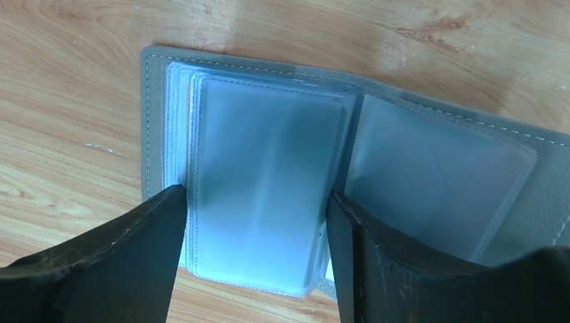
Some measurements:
Query: Between point (291, 259) and point (362, 293), which is at greater depth?
Result: point (291, 259)
Query: How far are point (362, 293) and point (190, 181) from each other?
Result: 8.3 cm
Query: For this photo, is point (121, 196) or point (190, 181) closer to the camera?
Result: point (190, 181)
Query: Give me the range from the camera to point (59, 84).
Result: 14.4 cm
